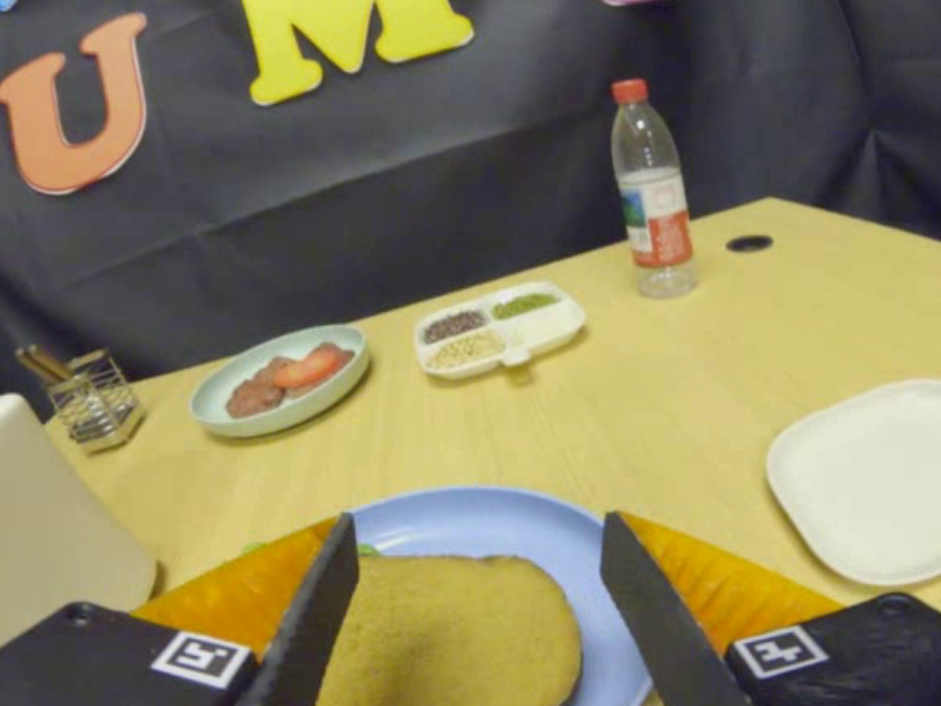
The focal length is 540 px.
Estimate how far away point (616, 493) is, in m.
0.289
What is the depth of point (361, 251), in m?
0.805
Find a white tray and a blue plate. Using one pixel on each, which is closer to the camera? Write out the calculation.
White tray: at (539, 329), depth ≈ 50.9 cm
Blue plate: at (457, 521), depth ≈ 26.7 cm
Comparison: 26.7 < 50.9
Answer: blue plate
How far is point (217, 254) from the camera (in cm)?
76.1
